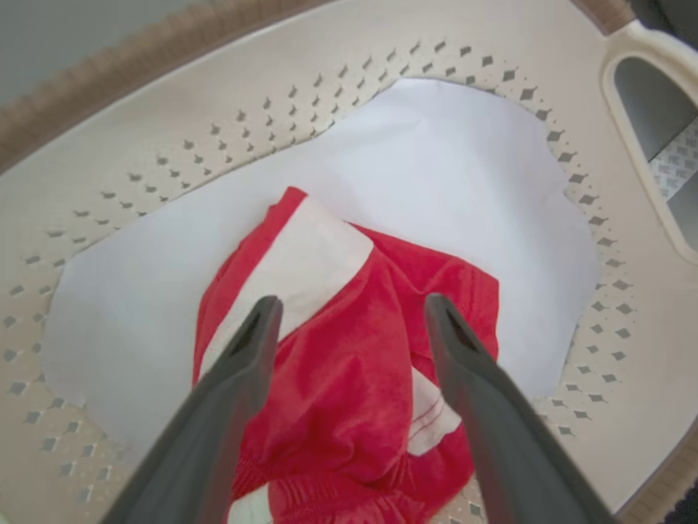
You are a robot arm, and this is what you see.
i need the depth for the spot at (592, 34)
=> 5.6 inches
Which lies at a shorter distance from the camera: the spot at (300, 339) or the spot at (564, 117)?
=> the spot at (300, 339)
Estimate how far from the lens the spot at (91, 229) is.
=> 6.1 inches
